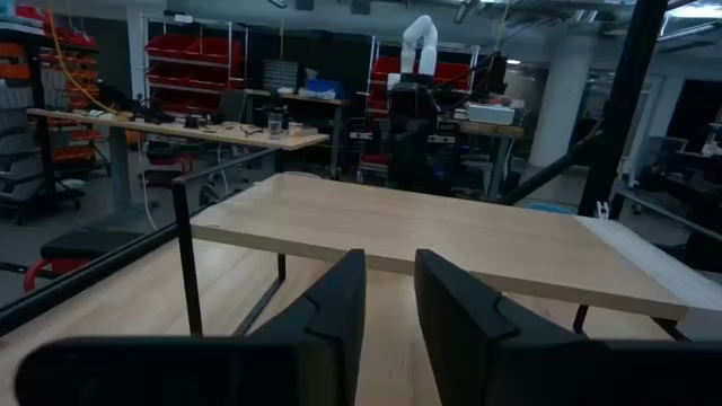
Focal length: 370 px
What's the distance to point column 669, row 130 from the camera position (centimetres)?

Approximately 423 cm.

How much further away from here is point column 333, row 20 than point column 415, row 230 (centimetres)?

Approximately 407 cm.

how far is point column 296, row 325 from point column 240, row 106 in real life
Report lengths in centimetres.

Approximately 374 cm.

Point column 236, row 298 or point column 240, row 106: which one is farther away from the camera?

Point column 240, row 106.

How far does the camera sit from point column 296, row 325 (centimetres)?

Approximately 6 cm.

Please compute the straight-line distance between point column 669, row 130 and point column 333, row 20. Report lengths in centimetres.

Approximately 417 cm.

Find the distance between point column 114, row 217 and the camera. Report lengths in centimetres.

Approximately 271 cm.

